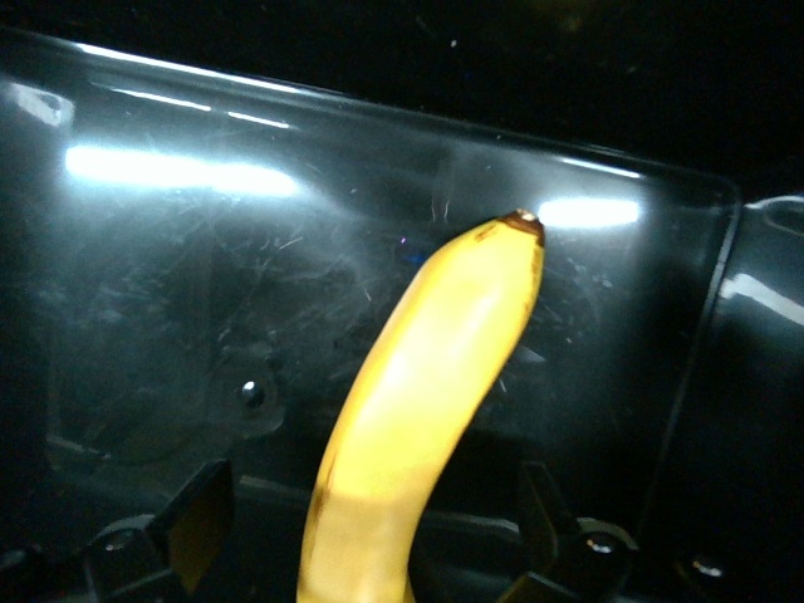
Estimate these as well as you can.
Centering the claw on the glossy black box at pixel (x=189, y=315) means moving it 6.8 cm left and 5.8 cm up.
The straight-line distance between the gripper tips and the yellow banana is 5.0 cm.
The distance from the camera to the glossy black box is 17.6 cm.
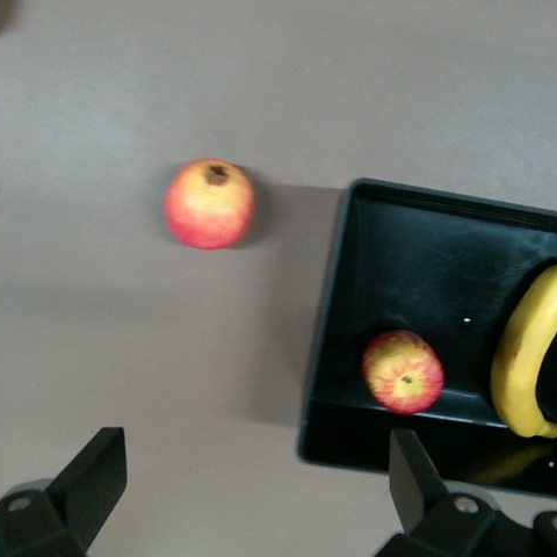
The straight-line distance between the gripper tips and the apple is 26.6 cm.
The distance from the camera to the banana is 42.6 cm.
